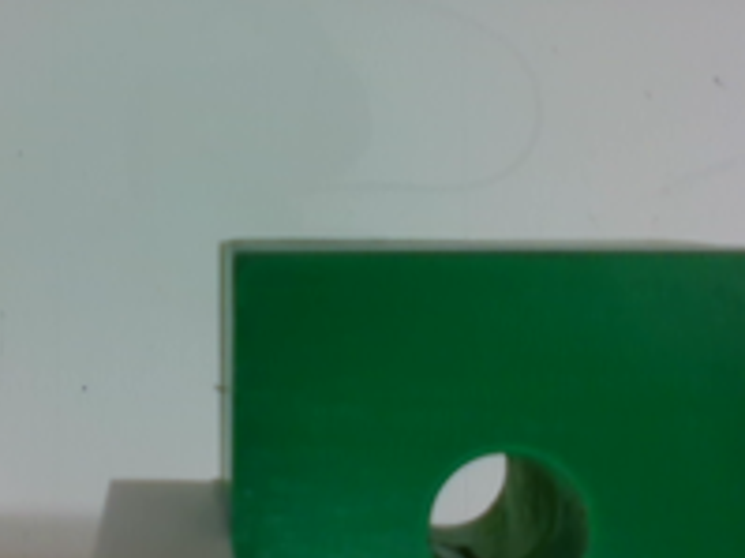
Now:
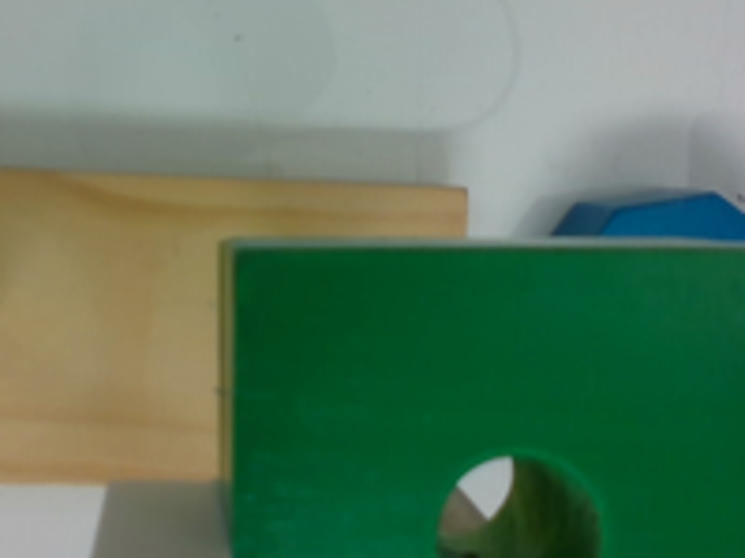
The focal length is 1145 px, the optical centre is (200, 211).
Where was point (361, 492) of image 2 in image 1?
moved
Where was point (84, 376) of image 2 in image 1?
out of view
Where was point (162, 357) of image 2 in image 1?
out of view
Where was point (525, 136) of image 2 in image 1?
hidden
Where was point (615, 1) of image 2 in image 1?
hidden
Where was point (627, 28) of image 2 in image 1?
hidden
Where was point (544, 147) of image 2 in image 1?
hidden
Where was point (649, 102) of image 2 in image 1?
hidden
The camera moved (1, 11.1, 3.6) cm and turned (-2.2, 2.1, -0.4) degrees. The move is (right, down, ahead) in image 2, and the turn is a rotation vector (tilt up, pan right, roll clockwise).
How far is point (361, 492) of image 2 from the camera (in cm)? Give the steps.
In image 1: it moved, so can't triangulate
Depth by eye: about 11.0 cm
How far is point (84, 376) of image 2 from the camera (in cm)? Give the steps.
In image 1: out of view, so can't triangulate
Depth by eye: about 31.1 cm
